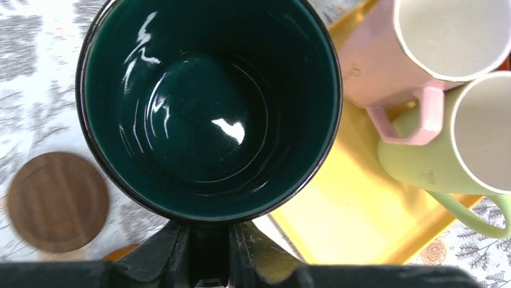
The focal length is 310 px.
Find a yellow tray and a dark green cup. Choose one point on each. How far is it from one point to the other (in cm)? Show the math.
Yellow tray: at (359, 219), depth ~ 29.0 cm
Dark green cup: at (209, 87), depth ~ 14.4 cm
Offset across the image ~ 16.3 cm
Depth offset = 29.0 - 14.4 = 14.6 cm
Total distance = sqrt(offset across the image**2 + depth offset**2) = sqrt(16.3**2 + 14.6**2) = 21.9 cm
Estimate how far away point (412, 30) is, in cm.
20.4
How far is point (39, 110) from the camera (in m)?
0.28
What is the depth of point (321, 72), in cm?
10.7
